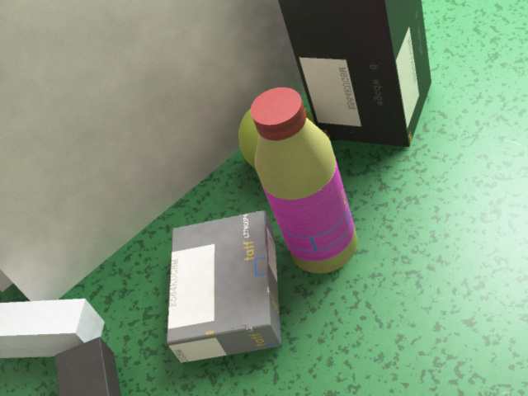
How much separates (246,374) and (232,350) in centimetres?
1.8

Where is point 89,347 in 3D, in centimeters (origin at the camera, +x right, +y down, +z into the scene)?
(-11.5, 9.9, 49.3)

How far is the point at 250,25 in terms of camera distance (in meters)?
0.553

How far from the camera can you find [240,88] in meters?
0.577

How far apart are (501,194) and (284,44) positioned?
202mm

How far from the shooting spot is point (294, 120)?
0.419 m

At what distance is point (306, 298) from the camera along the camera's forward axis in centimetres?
50.3

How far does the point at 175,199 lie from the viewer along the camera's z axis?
1.933 ft

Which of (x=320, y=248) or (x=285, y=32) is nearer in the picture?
(x=320, y=248)

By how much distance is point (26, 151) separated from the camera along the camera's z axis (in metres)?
0.480

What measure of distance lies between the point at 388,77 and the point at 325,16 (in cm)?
6.2

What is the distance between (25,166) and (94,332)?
4.90 inches

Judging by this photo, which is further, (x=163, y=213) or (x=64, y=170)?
(x=163, y=213)

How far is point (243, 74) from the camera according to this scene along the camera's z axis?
0.572 metres

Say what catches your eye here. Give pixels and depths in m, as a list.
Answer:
- box [223,288]: 0.490 m

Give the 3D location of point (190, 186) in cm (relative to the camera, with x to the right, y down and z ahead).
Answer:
(-5.8, -1.0, 59.3)

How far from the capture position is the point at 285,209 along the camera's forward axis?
1.519 ft

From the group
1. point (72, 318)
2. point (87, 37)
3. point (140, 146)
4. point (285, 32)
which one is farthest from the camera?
point (285, 32)
